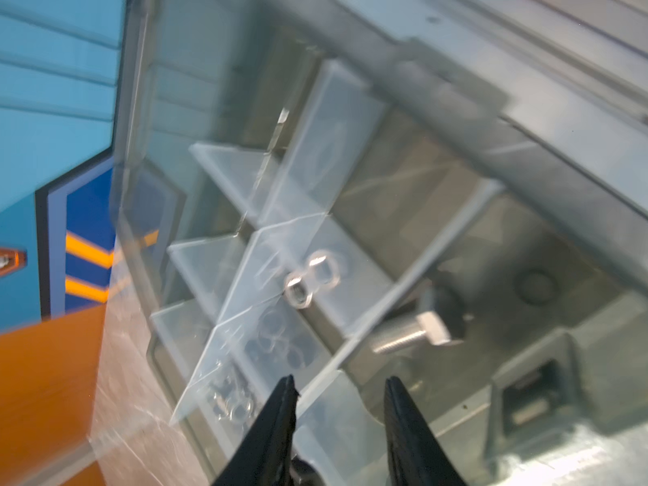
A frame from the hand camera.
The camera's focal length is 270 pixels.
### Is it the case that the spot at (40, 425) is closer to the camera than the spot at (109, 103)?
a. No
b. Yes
a.

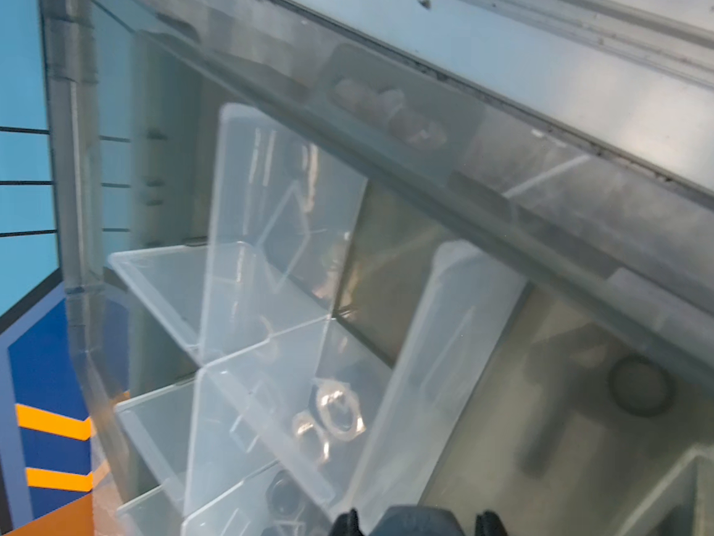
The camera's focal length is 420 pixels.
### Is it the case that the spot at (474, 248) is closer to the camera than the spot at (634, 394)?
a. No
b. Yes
b.

